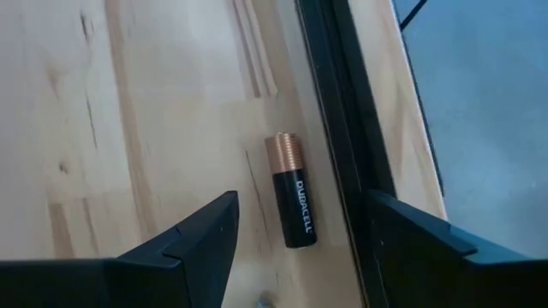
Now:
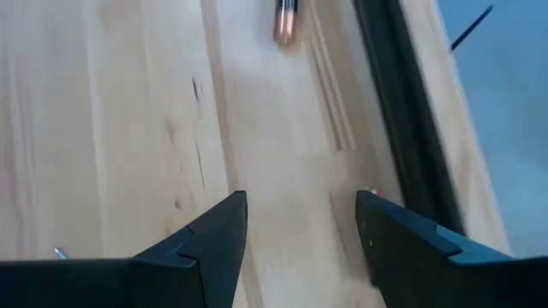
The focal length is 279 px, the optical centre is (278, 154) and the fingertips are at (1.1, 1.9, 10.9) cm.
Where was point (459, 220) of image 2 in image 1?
[391, 181]
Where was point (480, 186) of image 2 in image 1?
[417, 134]
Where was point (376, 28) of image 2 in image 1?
out of view
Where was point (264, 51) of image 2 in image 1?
out of view
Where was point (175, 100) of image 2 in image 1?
[58, 39]
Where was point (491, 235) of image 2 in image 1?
[428, 199]
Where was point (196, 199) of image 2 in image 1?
[86, 161]
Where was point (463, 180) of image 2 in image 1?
[397, 131]
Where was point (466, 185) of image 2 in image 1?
[400, 134]
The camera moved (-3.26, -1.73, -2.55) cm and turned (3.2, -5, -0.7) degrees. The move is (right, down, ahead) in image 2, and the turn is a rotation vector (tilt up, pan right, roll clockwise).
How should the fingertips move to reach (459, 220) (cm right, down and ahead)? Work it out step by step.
Match in image 1: (391, 181)
Lens distortion: small
With the camera's turn undone = (391, 181) rotated by (-3.2, 5, 0.7) degrees = (421, 200)
Disparity in x = 421 - 459 = -38 px
Pixels from centre = 421 - 278 = 143 px
Depth = (focal length * move right - pixels from centre * move ahead) / disparity = (279 * (-3.26) - 143 * (-2.55)) / (-38) = (-909.54 - (-364.65)) / (-38) = -544.89 / (-38) = 14.3 cm
Right of the camera = (x - centre x) * depth / focal length = (459 - 278) * 14.3 / 279 = 9.3 cm
Down from the camera = (y - centre y) * depth / focal length = (220 - 154) * 14.3 / 279 = 3.4 cm
Offset = (right, down, depth) - fingertips = (9.3, 3.4, 14.3) - (1.1, 1.9, 10.9) = (8.2, 1.5, 3.4) cm
If I closed now, would that point be between the fingertips? no
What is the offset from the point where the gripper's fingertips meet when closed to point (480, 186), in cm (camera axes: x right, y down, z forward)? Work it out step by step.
Match in image 1: (417, 134)
Lens distortion: small
With the camera's turn undone = (417, 134) rotated by (-3.2, 5, 0.7) degrees = (449, 151)
Disparity in y = 151 - 186 = -35 px
Pixels from centre = 151 - 154 = -3 px
Depth = (focal length * move down - pixels from centre * move ahead) / disparity = (279 * (-1.73) - (-3) * (-2.55)) / (-35) = (-482.67 - 7.65) / (-35) = -490.32 / (-35) = 14.0 cm
Right of the camera = (x - centre x) * depth / focal length = (480 - 278) * 14.0 / 279 = 10.1 cm
Down from the camera = (y - centre y) * depth / focal length = (186 - 154) * 14.0 / 279 = 1.6 cm
Offset = (right, down, depth) - fingertips = (10.1, 1.6, 14.0) - (1.1, 1.9, 10.9) = (9.0, -0.3, 3.1) cm
If I closed now, would that point be between the fingertips? no
